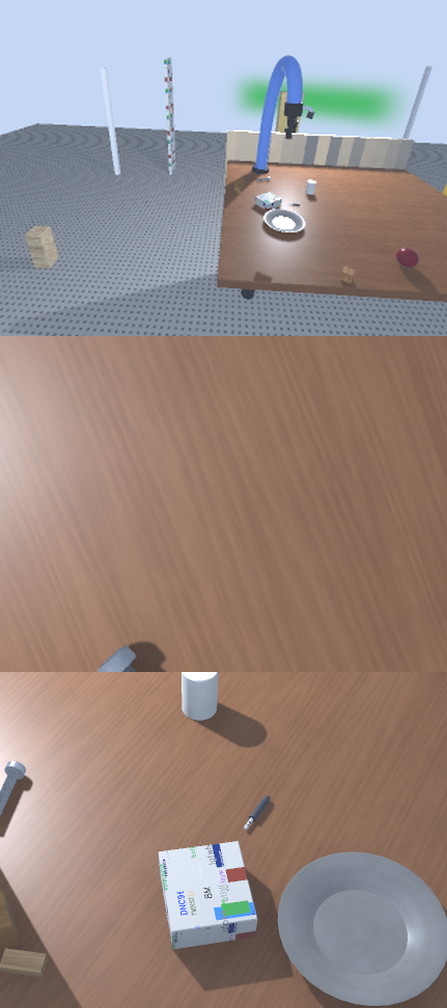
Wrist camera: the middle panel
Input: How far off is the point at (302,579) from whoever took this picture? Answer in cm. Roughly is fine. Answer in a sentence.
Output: The point at (302,579) appears at a camera distance of 36 centimetres.
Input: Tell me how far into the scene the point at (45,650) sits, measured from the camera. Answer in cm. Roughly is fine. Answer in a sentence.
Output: The camera sees the point at (45,650) at a depth of 39 centimetres.
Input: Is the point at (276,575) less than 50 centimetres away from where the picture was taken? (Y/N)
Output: Y
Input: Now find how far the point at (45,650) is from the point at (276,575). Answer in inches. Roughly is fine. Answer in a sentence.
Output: The 3D distance between the point at (276,575) and the point at (45,650) comes to 5 inches.
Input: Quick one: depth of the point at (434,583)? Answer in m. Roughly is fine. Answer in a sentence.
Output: The point at (434,583) lies at roughly 0.35 metres from the camera.
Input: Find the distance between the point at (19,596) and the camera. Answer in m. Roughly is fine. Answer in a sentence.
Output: The depth of the point at (19,596) is 0.39 metres.
